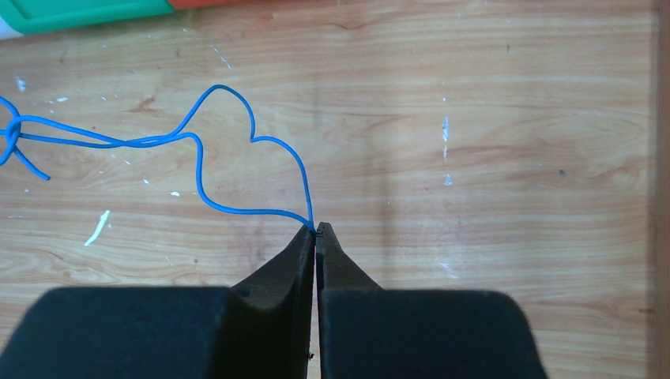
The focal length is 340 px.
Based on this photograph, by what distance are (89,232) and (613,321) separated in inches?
14.02

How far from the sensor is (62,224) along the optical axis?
10.36 inches

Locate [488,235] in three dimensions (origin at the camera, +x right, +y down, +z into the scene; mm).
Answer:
(95, 29, 206)

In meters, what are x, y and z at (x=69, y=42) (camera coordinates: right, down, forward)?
(-0.207, -0.115, 0.265)

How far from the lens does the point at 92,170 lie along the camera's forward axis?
10.19 inches

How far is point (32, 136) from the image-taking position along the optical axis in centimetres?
26.7

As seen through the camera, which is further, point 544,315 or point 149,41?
point 149,41

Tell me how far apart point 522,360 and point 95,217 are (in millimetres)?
301

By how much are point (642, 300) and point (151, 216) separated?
0.32 metres

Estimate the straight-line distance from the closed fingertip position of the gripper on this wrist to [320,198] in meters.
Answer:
0.08

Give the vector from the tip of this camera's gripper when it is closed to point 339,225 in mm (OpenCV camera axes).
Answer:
(11, 5, 74)

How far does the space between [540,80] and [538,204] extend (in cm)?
7.4

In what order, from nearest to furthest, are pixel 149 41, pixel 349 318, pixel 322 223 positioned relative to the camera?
pixel 349 318
pixel 322 223
pixel 149 41

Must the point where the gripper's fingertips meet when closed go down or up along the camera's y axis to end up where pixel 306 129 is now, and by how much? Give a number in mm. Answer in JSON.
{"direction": "up", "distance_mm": 58}

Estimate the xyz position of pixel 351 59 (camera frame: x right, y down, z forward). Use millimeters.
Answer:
(13, -84, 223)

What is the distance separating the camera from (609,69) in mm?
196

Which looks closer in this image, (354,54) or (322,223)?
(322,223)

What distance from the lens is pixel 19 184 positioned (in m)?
0.27

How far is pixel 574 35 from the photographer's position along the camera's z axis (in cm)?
19.9

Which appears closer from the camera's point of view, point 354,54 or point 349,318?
point 349,318

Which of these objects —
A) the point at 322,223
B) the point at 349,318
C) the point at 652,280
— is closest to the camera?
the point at 349,318

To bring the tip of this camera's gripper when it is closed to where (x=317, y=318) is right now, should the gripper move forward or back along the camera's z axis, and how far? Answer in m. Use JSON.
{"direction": "back", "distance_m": 0.105}

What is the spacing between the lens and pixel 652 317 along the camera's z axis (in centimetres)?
18.9

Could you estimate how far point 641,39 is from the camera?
7.59 inches

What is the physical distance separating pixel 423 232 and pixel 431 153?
0.05 meters

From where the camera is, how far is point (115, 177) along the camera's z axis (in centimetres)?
25.5

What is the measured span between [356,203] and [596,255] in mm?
143
